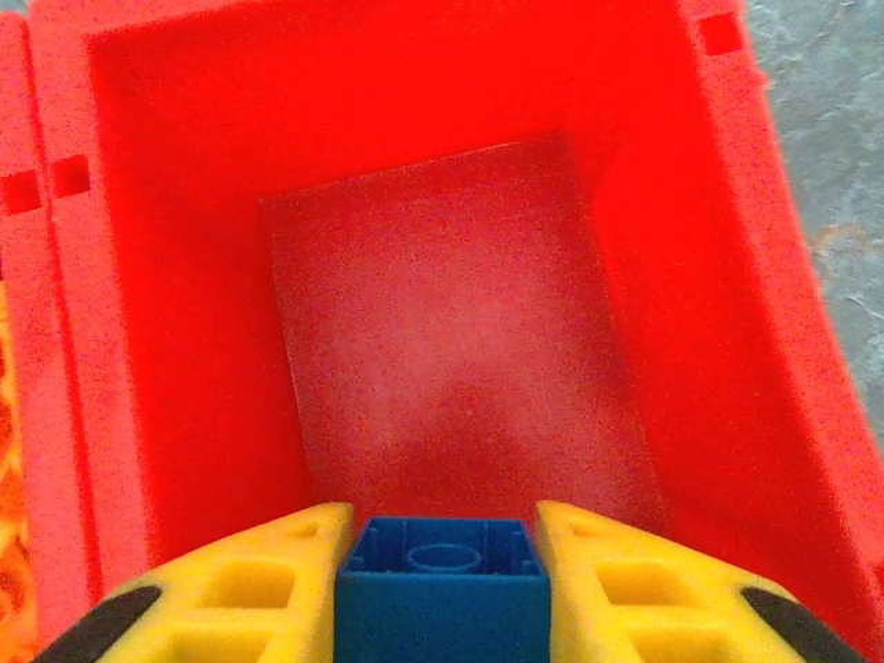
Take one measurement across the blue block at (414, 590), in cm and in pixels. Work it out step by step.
Actual size ≈ 2.9 cm
Edge pixels: (336, 590), (549, 590)
Apparent size = 549 - 336 = 213 px
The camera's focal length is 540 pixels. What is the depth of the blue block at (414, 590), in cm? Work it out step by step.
Distance = focal length × actual size / apparent size = 540 × 2.9 / 213 = 7.4 cm
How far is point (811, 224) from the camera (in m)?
0.164
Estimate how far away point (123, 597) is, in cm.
6.2
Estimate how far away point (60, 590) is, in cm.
8.2
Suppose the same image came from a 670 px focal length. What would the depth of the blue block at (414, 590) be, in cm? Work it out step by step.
Distance = focal length × actual size / apparent size = 670 × 2.9 / 213 = 9.1 cm
